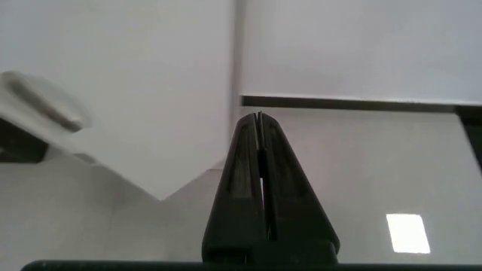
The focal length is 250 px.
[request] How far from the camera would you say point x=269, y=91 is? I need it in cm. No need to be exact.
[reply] roughly 94cm
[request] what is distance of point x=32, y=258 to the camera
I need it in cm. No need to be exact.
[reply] roughly 83cm
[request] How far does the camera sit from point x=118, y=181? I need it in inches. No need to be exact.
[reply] roughly 38in
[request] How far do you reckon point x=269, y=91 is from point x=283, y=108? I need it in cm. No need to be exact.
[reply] roughly 18cm
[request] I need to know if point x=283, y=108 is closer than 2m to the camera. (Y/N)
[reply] Y
